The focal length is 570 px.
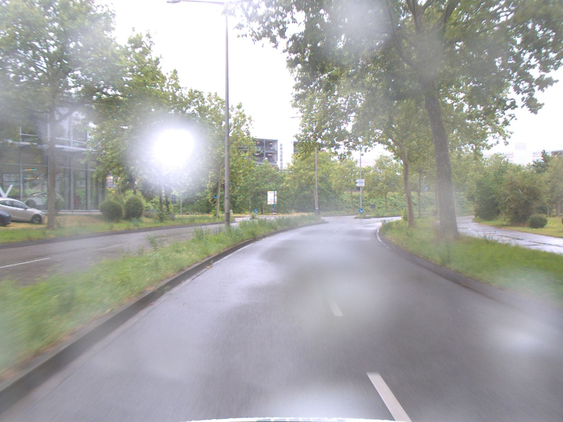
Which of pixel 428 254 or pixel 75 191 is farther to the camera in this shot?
pixel 75 191

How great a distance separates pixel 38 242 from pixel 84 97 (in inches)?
383

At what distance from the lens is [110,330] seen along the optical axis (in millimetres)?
6846

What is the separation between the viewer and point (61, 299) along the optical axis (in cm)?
670

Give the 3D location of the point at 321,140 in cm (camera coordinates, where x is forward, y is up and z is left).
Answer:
(3822, 455, -268)

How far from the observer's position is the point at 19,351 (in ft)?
16.0

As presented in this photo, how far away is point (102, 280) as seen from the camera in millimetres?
8776

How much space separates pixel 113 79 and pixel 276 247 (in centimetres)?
1086

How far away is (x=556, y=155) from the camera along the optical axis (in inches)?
2922

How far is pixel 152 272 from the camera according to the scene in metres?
10.5

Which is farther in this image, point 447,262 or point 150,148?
point 150,148

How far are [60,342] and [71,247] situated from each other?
52.5 feet

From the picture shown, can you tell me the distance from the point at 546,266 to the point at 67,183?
42.4 m

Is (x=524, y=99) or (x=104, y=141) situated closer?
(x=524, y=99)

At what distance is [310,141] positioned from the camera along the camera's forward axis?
37.8 meters

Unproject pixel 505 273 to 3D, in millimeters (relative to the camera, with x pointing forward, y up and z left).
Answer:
(11787, -1234, -4607)

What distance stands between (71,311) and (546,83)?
16092 mm

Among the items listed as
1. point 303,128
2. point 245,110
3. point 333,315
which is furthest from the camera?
point 245,110

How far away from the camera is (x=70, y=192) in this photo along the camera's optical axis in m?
47.4

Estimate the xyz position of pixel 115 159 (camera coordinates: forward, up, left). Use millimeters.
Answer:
(38118, 3336, 11183)

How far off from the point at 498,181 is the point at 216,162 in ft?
88.4

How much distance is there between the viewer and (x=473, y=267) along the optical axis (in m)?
13.0

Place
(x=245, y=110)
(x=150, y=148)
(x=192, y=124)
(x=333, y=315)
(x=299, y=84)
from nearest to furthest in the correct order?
(x=333, y=315)
(x=299, y=84)
(x=192, y=124)
(x=150, y=148)
(x=245, y=110)
